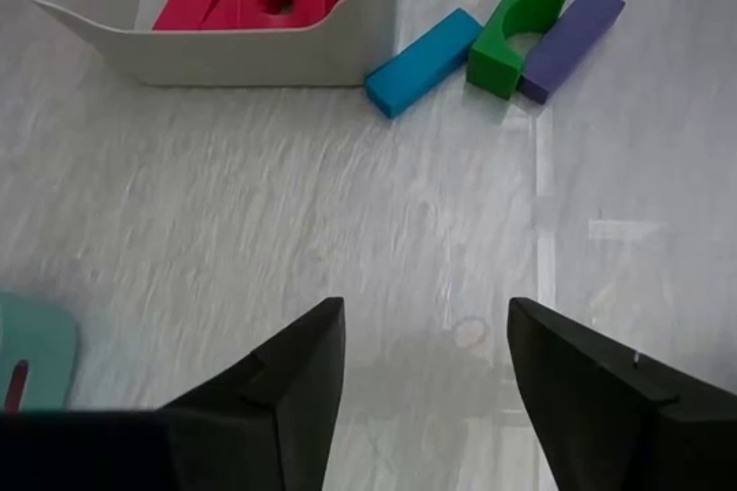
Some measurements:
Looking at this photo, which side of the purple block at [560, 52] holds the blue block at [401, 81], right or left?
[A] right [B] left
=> B
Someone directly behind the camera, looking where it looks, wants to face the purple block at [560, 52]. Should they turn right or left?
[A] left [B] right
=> B
